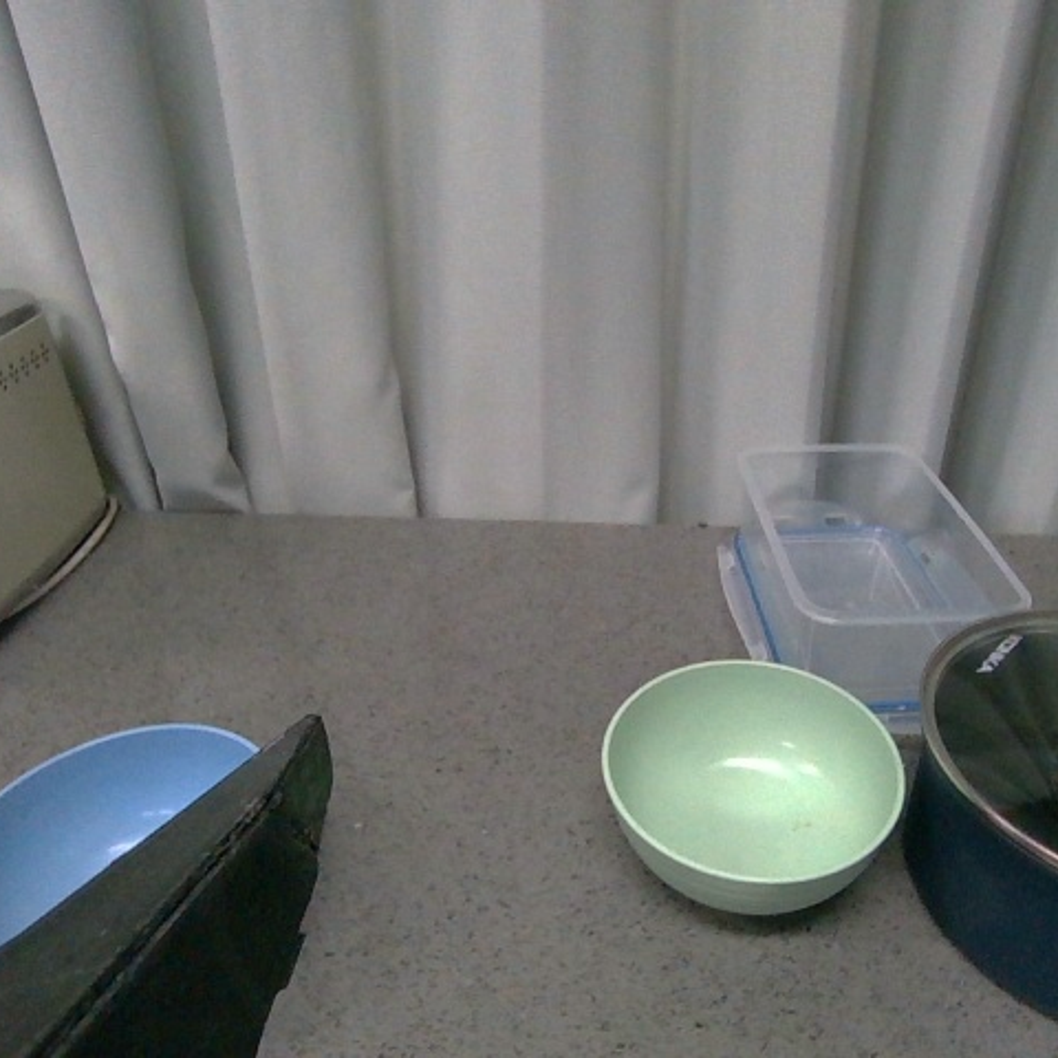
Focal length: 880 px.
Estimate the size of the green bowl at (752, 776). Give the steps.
True size ≈ 12.8 cm
Edges: (607, 787), (904, 787)
Apparent size = 904 - 607 = 297 px
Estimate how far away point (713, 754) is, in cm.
44.3
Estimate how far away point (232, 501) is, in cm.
69.6
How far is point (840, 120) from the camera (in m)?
0.54
